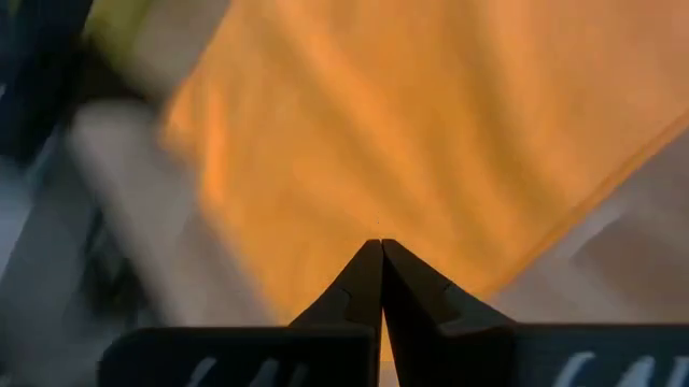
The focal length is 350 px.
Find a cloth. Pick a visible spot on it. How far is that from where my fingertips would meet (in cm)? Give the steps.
Where the fingertips would meet: at (384, 254), depth ≈ 10.9 cm
Cloth: at (434, 124), depth ≈ 21.0 cm
Forward = object depth - fingertip depth = 21.0 - 10.9 = 10.1 cm
Right of the fingertips ≈ 4.0 cm
Down from the fingertips ≈ -6.1 cm
Distance = √(forward² + right² + down²) = √(10.1² + 4.0² + (-6.1)²) = 12.5 cm
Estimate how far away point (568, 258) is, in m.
0.174
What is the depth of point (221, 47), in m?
0.302
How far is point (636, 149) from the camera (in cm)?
16.2
